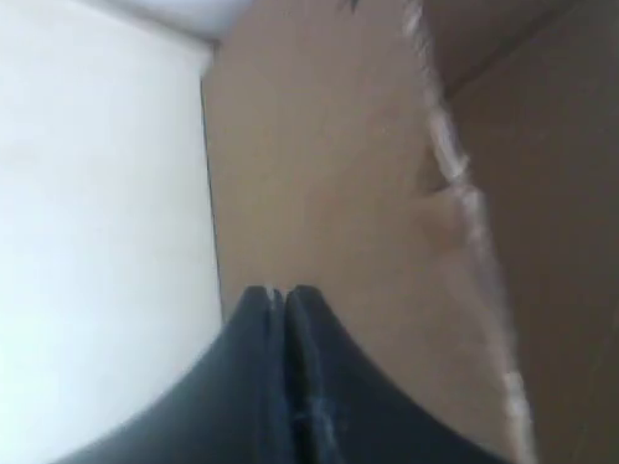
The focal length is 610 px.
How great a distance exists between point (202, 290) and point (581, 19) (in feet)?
0.99

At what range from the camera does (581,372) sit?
0.40 m

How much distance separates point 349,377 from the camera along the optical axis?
8.5cm

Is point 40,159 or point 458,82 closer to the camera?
point 40,159

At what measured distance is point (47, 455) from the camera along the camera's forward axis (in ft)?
1.03

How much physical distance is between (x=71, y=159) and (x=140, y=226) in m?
0.06

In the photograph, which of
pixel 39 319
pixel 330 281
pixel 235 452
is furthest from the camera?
pixel 39 319

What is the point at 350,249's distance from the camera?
0.27 m

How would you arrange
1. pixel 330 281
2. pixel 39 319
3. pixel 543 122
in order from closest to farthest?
1. pixel 330 281
2. pixel 39 319
3. pixel 543 122

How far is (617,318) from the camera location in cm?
37.8

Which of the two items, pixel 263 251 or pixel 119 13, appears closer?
pixel 263 251

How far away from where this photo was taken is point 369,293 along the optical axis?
0.829ft

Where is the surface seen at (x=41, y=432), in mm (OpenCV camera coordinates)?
(-137, 102, 318)

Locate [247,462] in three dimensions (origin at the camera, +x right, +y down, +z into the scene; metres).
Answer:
(-0.006, 0.022, 0.060)

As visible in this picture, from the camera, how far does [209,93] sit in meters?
0.43

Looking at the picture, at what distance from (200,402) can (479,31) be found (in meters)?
0.40

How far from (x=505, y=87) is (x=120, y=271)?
29.2cm

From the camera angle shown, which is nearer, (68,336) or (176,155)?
(68,336)

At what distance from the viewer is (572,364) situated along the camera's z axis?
0.40 meters

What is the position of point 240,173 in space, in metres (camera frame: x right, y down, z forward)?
(-0.043, -0.037, 0.379)

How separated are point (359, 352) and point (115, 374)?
0.29 m

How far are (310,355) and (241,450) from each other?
0.03 m

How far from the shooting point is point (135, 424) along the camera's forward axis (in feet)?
0.23
